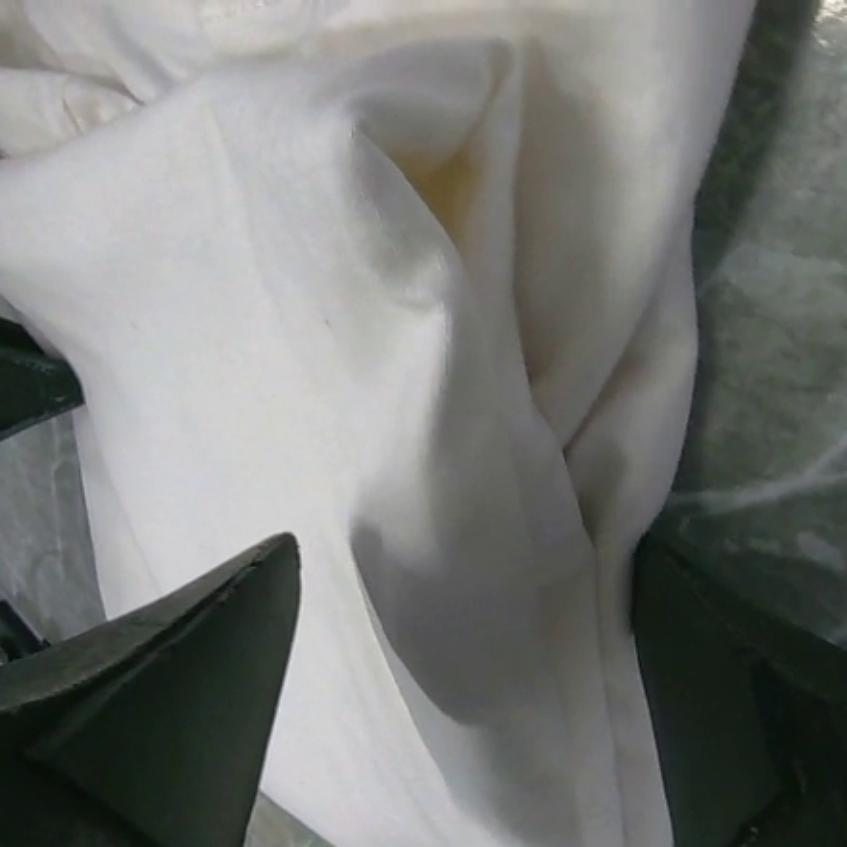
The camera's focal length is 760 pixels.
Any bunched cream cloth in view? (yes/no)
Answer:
yes
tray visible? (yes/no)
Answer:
no
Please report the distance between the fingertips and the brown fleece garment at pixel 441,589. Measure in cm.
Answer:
I can't answer that: there isn't a brown fleece garment in the photo.
